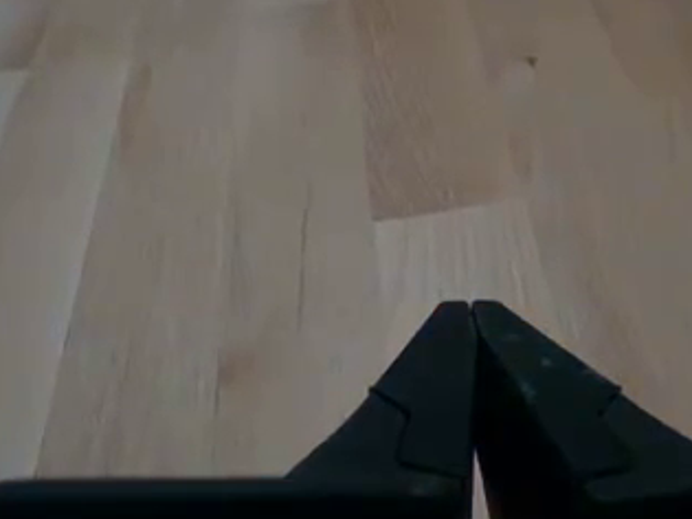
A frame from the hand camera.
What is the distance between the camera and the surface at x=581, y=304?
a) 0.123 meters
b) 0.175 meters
b) 0.175 meters

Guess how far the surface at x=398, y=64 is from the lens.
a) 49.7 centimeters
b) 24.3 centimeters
b) 24.3 centimeters

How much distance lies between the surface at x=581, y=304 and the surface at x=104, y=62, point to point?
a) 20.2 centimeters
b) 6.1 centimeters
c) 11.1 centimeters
a) 20.2 centimeters

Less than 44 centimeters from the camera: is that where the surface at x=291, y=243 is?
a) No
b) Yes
b) Yes

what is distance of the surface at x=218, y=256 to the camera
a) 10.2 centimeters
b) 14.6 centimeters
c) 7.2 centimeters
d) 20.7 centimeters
d) 20.7 centimeters

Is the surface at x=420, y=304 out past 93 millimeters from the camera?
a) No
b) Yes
b) Yes

